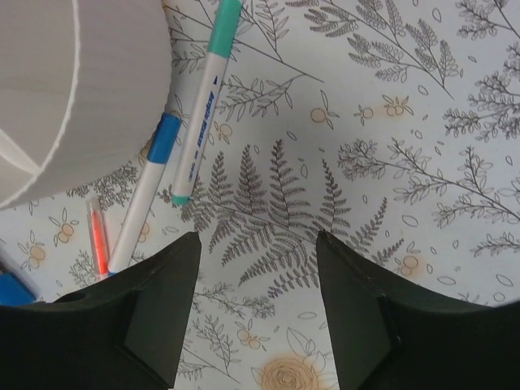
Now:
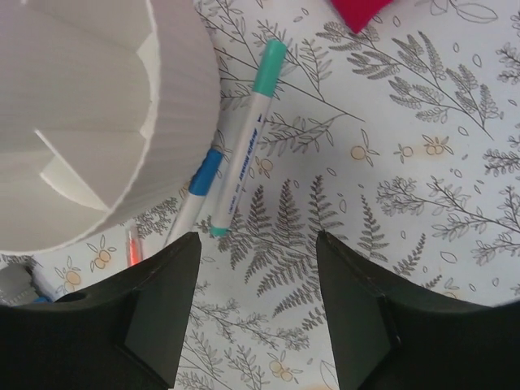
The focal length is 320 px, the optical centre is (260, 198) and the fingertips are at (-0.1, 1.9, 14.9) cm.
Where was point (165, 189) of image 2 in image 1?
[114, 152]
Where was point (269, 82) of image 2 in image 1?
[224, 41]
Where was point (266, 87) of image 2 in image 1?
[220, 47]
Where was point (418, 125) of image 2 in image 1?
[377, 85]
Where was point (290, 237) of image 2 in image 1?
[253, 205]
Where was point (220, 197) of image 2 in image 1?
[179, 165]
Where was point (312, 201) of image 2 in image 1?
[273, 167]
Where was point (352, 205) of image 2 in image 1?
[313, 169]
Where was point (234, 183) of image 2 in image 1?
[192, 149]
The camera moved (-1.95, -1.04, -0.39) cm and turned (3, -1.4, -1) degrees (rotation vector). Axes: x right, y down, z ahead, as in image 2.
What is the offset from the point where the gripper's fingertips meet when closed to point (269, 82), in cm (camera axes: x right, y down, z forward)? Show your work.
Match in image 1: (224, 41)
Lens distortion: small
Without the rotation = (224, 41) rotated by (-3, 1.4, 1) degrees = (235, 61)
Disparity in x = 235 - 269 = -34 px
Pixels from centre = 235 - 260 = -25 px
Depth = (focal length × move right - pixels from centre × move ahead) / disparity = (320 × (-1.95) - (-25) × (-0.39)) / (-34) = (-624 - 9.75) / (-34) = -633.75 / (-34) = 18.6 cm
Right of the camera = (x - centre x) × depth / focal length = (269 - 260) × 18.6 / 320 = 0.5 cm
Down from the camera = (y - centre y) × depth / focal length = (82 - 198) × 18.6 / 320 = -6.7 cm
Offset = (right, down, depth) - fingertips = (0.5, -6.7, 18.6) - (-0.1, 1.9, 14.9) = (0.6, -8.6, 3.7) cm
Between the fingers? no
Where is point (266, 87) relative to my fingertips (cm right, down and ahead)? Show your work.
Match in image 1: (220, 47)
Lens distortion: small
Without the rotation = (220, 47) rotated by (-3, 1.4, 1) degrees = (231, 67)
Disparity in x = 231 - 266 = -35 px
Pixels from centre = 231 - 260 = -29 px
Depth = (focal length × move right - pixels from centre × move ahead) / disparity = (320 × (-1.95) - (-29) × (-0.39)) / (-35) = (-624 - 11.31) / (-35) = -635.31 / (-35) = 18.2 cm
Right of the camera = (x - centre x) × depth / focal length = (266 - 260) × 18.2 / 320 = 0.3 cm
Down from the camera = (y - centre y) × depth / focal length = (87 - 198) × 18.2 / 320 = -6.3 cm
Offset = (right, down, depth) - fingertips = (0.3, -6.3, 18.2) - (-0.1, 1.9, 14.9) = (0.4, -8.2, 3.3) cm
Between the fingers? no
